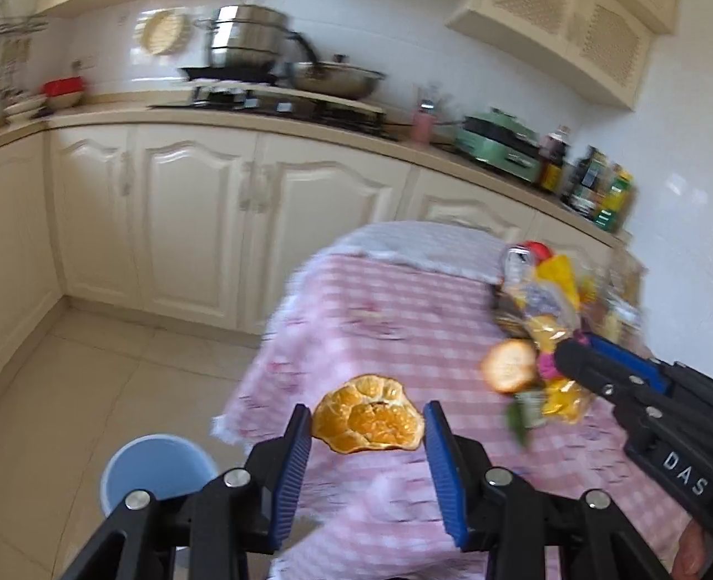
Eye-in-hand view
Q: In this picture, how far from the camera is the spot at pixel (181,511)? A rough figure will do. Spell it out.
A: Six centimetres
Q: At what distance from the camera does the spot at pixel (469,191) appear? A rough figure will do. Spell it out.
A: Eighty-eight centimetres
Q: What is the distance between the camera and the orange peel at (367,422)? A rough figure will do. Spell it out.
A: Twelve centimetres
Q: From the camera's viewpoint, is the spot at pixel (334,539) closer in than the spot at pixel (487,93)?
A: Yes
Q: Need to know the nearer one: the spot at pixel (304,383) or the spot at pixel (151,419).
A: The spot at pixel (304,383)
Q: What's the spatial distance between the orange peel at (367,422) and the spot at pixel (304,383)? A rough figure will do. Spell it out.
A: Twenty centimetres
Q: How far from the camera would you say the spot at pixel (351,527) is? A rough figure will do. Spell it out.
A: Twenty-two centimetres
